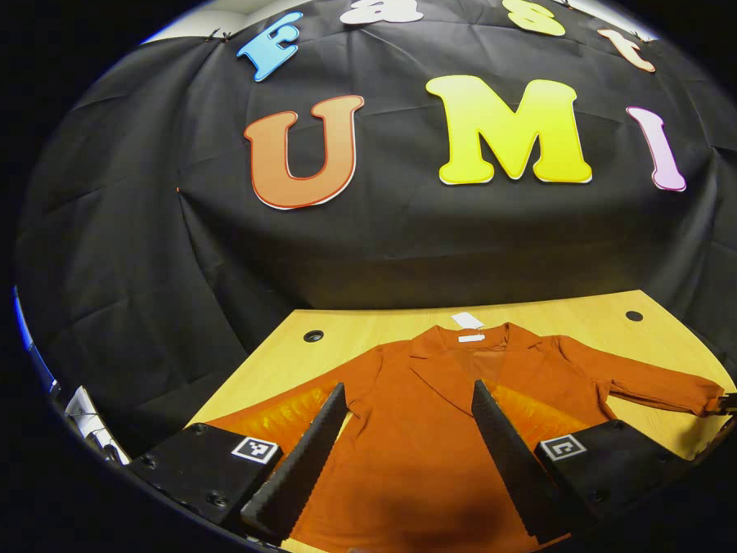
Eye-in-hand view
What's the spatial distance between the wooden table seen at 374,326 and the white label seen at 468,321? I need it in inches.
Best guess: 9.1 in.
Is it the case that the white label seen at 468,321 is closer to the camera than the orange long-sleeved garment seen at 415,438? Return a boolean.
False
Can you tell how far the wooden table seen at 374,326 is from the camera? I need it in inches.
Close to 25.3 in.
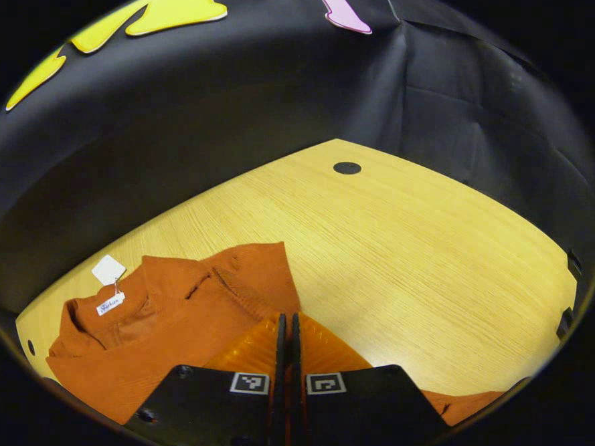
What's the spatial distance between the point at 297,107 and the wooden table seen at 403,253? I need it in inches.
Best guess: 13.6 in.
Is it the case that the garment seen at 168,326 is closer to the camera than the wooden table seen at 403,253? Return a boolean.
True
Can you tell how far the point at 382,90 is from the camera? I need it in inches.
Close to 18.7 in.
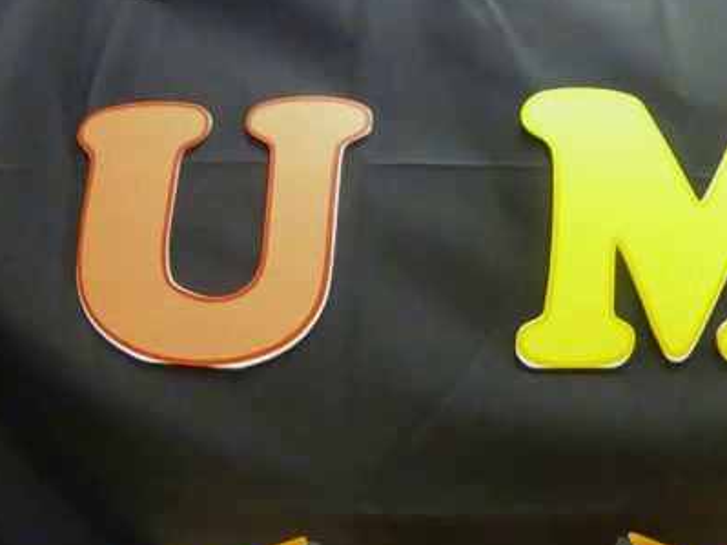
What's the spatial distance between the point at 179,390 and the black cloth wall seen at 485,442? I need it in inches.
Best guess: 12.0 in.
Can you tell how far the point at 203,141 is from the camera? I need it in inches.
Close to 22.5 in.
